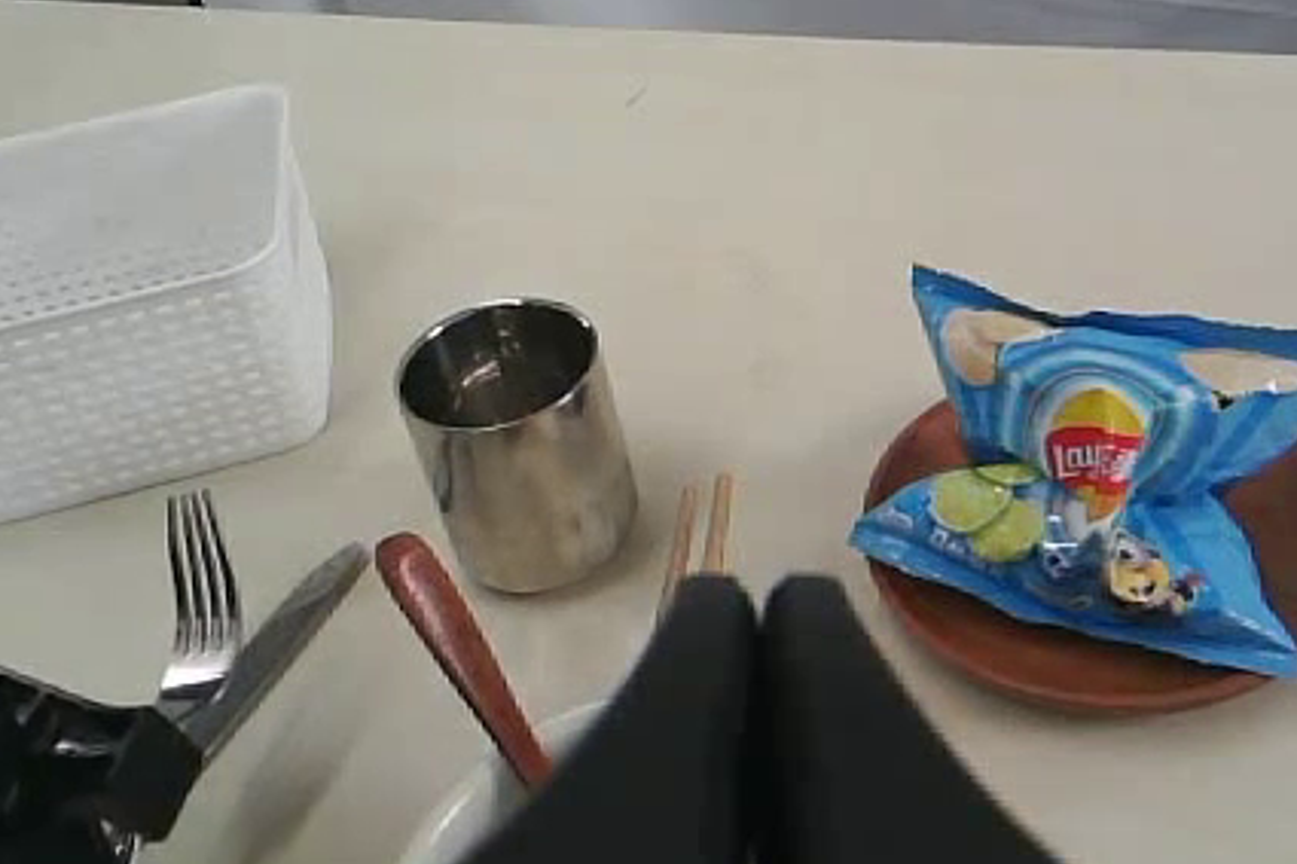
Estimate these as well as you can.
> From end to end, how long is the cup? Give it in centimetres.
9.7 centimetres.
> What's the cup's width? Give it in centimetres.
6.2 centimetres.
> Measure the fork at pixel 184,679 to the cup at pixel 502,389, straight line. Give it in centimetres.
13.8 centimetres.
